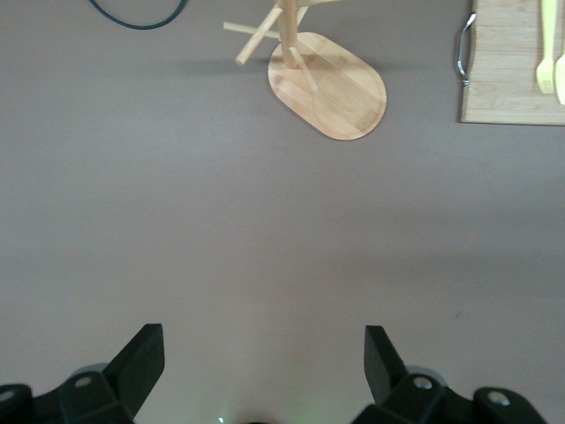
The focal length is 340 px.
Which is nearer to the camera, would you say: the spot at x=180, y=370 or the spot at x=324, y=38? The spot at x=324, y=38.
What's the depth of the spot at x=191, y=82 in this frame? 24.0 inches.
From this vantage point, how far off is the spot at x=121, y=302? 26.4 inches.
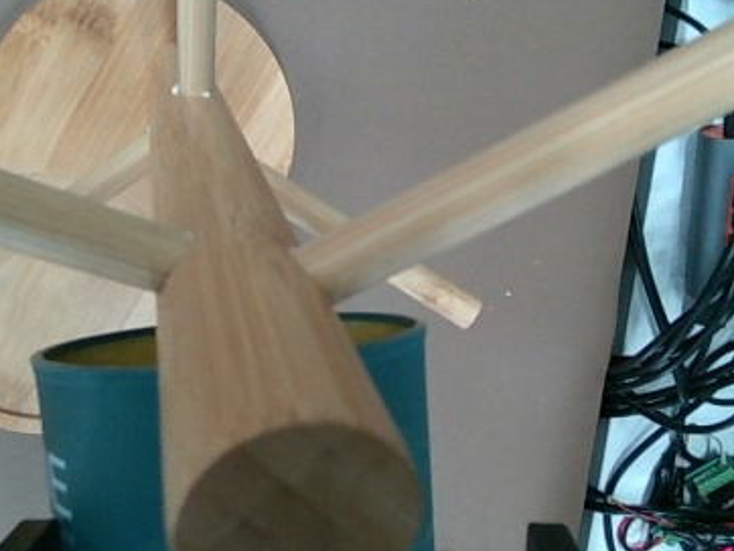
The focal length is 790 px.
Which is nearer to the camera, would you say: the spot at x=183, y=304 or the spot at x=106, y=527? The spot at x=183, y=304.
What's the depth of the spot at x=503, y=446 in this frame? 18.2 inches.
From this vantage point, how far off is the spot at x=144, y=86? 12.6 inches.
